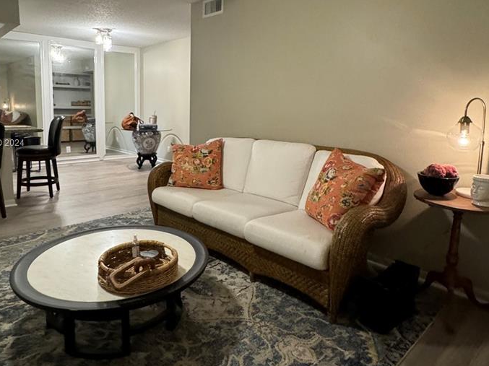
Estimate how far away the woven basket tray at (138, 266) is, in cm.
157.0
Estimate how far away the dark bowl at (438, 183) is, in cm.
199.7
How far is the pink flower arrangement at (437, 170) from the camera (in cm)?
199.6
